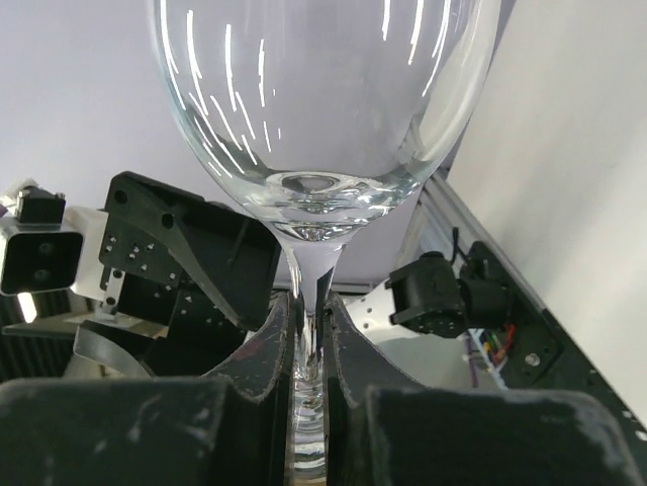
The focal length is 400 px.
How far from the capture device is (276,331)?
10.2 centimetres

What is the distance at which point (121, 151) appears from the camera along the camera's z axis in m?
0.624

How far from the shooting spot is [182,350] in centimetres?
24.9

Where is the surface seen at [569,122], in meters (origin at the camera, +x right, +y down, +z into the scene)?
(0.265, -0.133, 0.421)

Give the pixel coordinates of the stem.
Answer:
[308,335]

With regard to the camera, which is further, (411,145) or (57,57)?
(57,57)

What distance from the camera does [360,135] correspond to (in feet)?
0.314

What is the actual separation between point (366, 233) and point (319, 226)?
69.0cm

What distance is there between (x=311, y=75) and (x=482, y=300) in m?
0.435

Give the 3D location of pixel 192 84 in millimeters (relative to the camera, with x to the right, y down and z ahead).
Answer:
(-31, -39, 95)

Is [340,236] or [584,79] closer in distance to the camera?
[340,236]

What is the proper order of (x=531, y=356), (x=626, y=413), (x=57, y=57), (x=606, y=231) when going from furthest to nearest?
(x=57, y=57)
(x=531, y=356)
(x=606, y=231)
(x=626, y=413)

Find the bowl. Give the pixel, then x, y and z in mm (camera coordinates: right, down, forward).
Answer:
(324, 91), at (0, -35, 89)

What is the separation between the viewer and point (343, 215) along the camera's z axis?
0.107 metres

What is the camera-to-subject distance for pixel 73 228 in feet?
0.793

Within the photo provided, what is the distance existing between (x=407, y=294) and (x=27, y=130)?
1.970 ft

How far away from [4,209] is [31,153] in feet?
1.598

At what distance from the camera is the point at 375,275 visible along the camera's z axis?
0.859 m

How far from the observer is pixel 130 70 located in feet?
1.831
